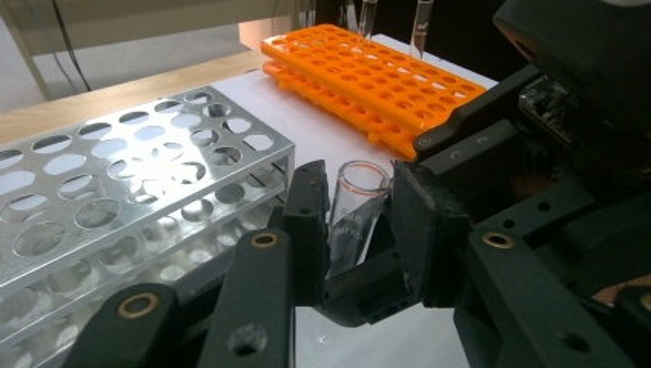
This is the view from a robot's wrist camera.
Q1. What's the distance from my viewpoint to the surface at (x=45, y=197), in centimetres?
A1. 16cm

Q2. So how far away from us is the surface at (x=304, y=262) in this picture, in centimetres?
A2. 8cm

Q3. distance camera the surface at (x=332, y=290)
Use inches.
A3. 4in

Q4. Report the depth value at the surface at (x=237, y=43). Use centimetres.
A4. 223cm

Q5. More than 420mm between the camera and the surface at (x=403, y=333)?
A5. No

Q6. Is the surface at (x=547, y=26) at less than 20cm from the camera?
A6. Yes

